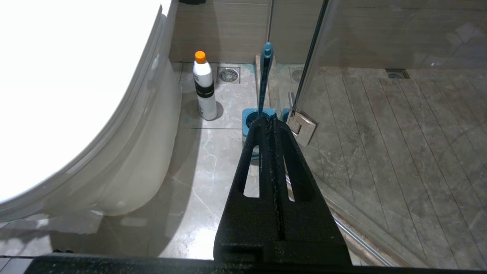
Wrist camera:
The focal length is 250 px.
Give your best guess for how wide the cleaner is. 6.0 cm
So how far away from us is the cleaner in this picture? 79.9 cm
